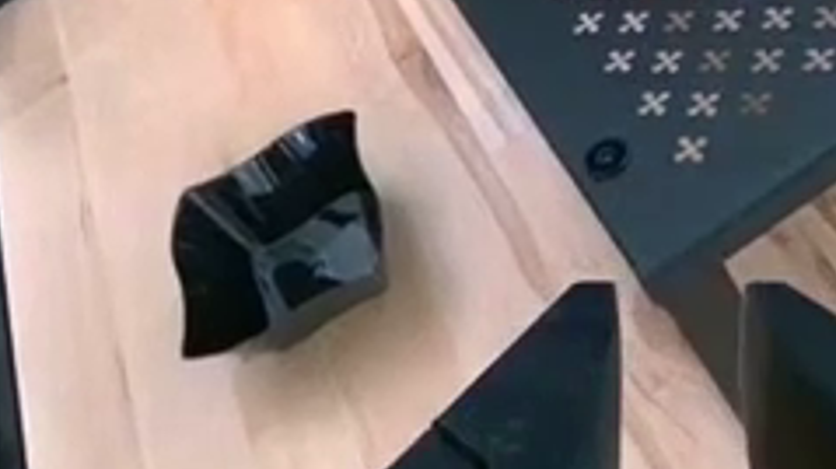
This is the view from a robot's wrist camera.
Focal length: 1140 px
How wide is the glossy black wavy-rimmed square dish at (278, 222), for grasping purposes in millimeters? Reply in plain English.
The physical width of the glossy black wavy-rimmed square dish at (278, 222) comes out to 80 mm.
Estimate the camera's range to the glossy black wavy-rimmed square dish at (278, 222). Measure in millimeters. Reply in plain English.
Looking through the camera, the glossy black wavy-rimmed square dish at (278, 222) is about 449 mm away.
